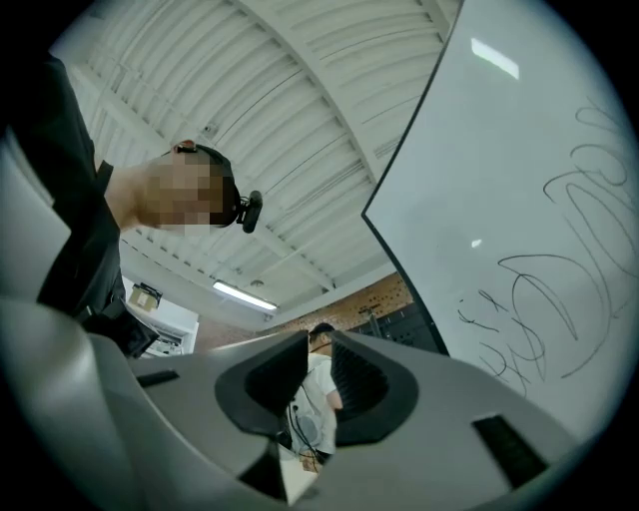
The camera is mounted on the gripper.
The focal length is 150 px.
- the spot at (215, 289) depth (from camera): 8 ft
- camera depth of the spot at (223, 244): 7 ft
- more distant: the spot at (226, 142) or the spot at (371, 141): The spot at (371, 141)
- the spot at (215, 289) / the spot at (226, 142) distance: 8 ft
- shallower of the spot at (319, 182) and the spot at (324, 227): The spot at (319, 182)
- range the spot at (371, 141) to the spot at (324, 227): 4 ft
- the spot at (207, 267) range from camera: 8 ft
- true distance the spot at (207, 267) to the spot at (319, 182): 8 ft
